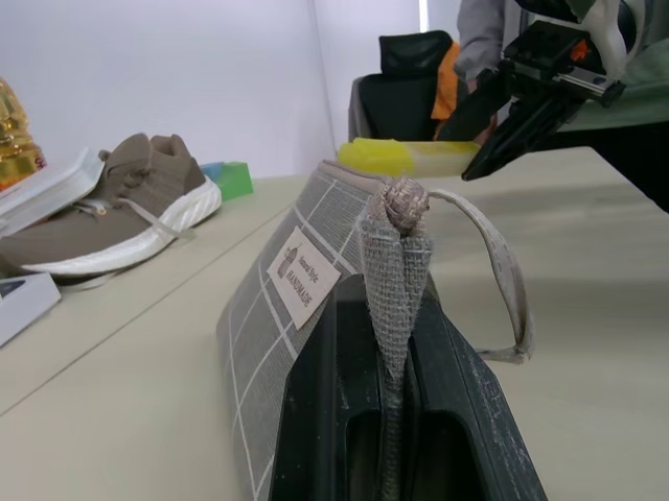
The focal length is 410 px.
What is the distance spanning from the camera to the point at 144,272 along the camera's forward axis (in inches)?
15.57

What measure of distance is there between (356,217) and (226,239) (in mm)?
334

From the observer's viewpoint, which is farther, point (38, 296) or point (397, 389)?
point (38, 296)

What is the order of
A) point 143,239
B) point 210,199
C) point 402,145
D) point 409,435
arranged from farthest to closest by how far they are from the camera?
point 210,199 > point 143,239 > point 402,145 > point 409,435

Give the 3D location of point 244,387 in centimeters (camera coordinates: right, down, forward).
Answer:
(-3.6, 5.5, 16.7)

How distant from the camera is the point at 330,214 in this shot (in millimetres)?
161

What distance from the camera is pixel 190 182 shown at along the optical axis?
20.13 inches

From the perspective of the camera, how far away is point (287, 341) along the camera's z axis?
0.145m

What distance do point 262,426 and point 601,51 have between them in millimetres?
269

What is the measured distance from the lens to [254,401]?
0.154m

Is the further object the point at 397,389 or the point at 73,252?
the point at 73,252

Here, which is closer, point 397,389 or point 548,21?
point 397,389

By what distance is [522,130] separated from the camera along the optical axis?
24.5cm

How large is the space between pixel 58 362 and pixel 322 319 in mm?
268

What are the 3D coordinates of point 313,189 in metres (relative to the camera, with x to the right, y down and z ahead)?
(-0.009, -0.029, 0.187)

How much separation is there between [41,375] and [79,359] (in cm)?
2.2

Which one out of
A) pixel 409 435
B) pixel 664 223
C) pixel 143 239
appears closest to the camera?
pixel 409 435

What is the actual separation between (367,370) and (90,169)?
44.3 cm

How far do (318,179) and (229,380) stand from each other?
0.335ft

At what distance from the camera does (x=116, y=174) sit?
0.436 metres

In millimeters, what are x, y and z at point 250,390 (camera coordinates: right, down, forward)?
(-33, 54, 161)

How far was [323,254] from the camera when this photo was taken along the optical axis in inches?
5.90

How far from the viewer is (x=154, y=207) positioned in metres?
0.447
